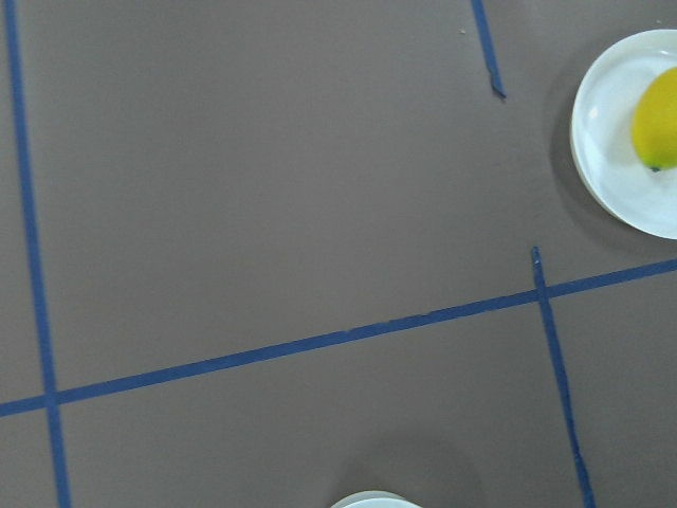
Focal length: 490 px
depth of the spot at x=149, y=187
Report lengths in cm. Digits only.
40.6
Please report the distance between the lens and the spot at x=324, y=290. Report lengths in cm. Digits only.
40.5
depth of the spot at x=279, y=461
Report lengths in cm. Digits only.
39.0
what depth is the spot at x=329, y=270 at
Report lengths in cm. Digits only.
40.7
